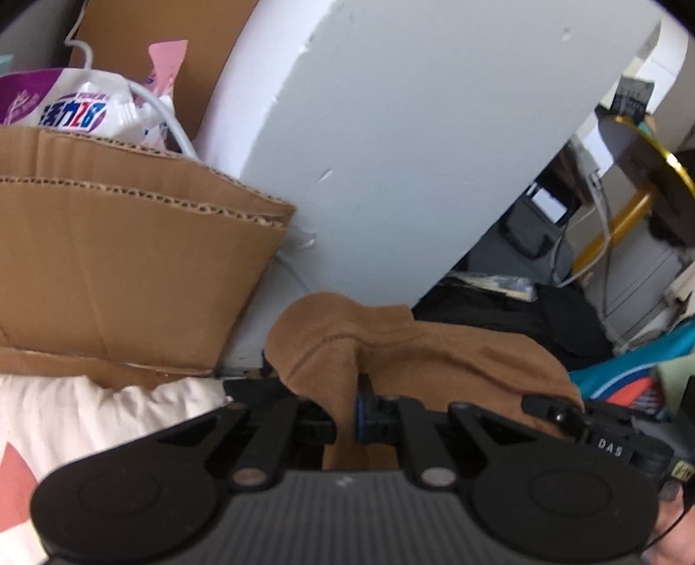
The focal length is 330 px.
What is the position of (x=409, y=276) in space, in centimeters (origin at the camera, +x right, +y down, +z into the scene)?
(6.2, -2.0, 30.9)

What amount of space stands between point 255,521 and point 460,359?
6.86 inches

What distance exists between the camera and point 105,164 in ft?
0.44

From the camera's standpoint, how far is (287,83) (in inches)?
5.58

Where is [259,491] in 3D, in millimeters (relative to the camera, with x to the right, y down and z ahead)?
(-17, 39, 53)

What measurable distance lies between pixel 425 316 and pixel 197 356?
25.2 cm

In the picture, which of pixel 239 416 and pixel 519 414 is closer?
pixel 239 416

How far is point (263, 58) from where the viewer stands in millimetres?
172

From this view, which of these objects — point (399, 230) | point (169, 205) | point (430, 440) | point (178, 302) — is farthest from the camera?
point (399, 230)

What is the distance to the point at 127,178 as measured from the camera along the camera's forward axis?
142 mm

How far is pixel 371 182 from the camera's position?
0.696 ft

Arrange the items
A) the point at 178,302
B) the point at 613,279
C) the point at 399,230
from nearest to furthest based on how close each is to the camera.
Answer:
the point at 178,302 < the point at 399,230 < the point at 613,279

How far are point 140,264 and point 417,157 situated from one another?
0.637 feet

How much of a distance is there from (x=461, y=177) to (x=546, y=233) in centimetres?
46.3

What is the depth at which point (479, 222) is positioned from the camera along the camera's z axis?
274 millimetres

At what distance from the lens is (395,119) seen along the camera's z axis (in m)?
0.18

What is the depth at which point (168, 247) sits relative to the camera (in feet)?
0.49

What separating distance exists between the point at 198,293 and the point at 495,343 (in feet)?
0.69

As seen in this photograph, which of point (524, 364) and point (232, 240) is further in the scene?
point (524, 364)

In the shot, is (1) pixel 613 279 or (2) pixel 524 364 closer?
(2) pixel 524 364

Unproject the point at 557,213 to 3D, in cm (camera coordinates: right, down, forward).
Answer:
(48.2, -18.9, 59.1)

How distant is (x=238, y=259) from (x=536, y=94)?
0.811 feet

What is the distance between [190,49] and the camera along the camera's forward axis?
292 millimetres
